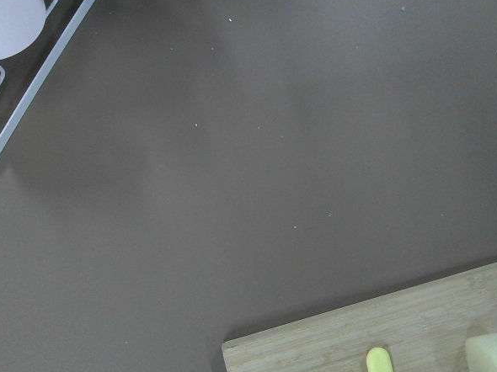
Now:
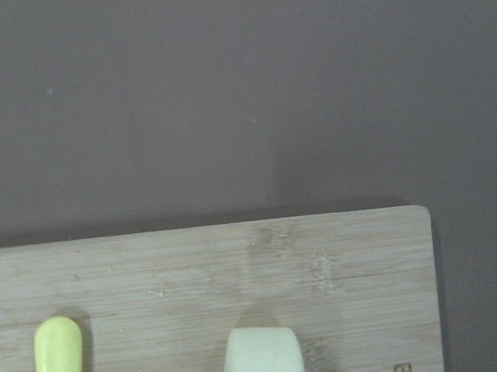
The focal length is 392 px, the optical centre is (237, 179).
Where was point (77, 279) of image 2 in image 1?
[377, 323]
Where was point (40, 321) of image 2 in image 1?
[362, 352]
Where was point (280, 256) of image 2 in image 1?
[480, 292]
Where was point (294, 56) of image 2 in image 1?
[457, 176]
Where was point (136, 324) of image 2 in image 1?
[413, 345]
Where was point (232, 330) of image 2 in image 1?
[467, 339]
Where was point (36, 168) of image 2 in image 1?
[331, 262]
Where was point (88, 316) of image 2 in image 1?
[387, 345]
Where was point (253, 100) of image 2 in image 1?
[441, 204]
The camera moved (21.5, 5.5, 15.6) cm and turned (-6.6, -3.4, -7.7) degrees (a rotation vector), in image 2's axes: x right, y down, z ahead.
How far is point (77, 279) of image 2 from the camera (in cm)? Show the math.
Same point in image 1: (377, 323)
Lens distortion: small
Corrected for the turn = (377, 323) rotated by (6.6, 3.4, 7.7) degrees = (380, 295)
Disparity in x = 380 − 77 = 303 px
Pixels from centre = 380 − 237 = 143 px
Depth = (focal length × move right − pixels from centre × move ahead) ÷ disparity = (392 × 21.5 − 143 × 15.6) ÷ 303 = (8428 − 2230.8) ÷ 303 = 6197.2 ÷ 303 = 20.5 cm
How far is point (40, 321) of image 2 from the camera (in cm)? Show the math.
Same point in image 1: (362, 352)
Lens distortion: small
Corrected for the turn = (362, 352) rotated by (6.6, 3.4, 7.7) degrees = (361, 319)
Disparity in x = 361 − 40 = 321 px
Pixels from centre = 361 − 237 = 124 px
Depth = (focal length × move right − pixels from centre × move ahead) ÷ disparity = (392 × 21.5 − 124 × 15.6) ÷ 321 = (8428 − 1934.4) ÷ 321 = 6493.6 ÷ 321 = 20.2 cm
